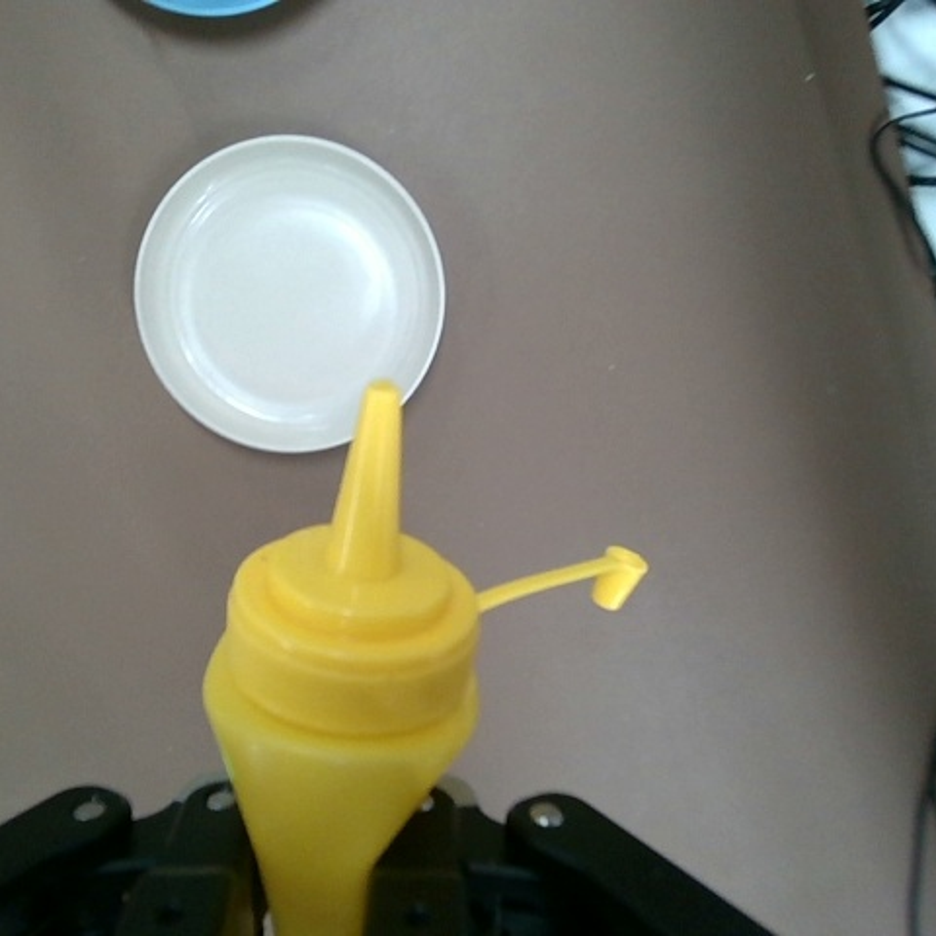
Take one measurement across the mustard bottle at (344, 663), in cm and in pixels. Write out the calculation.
Real size: about 4.0 cm
Edge pixels: (233, 583), (461, 747)
Apparent size = sqrt((461 - 233)^2 + (747 - 583)^2) = 281 px
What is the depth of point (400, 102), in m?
0.486
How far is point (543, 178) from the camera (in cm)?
49.7
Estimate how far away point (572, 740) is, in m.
0.577
